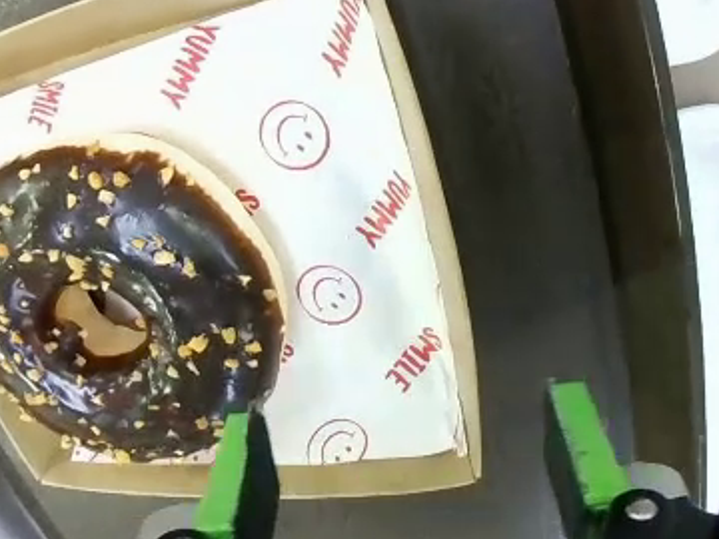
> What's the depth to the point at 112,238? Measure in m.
0.150 metres
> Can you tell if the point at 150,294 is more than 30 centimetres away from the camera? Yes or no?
no
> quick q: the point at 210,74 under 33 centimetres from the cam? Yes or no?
yes
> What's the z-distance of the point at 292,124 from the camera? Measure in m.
0.151 metres
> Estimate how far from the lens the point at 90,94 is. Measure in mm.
155 millimetres
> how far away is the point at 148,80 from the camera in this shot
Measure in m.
0.151 metres
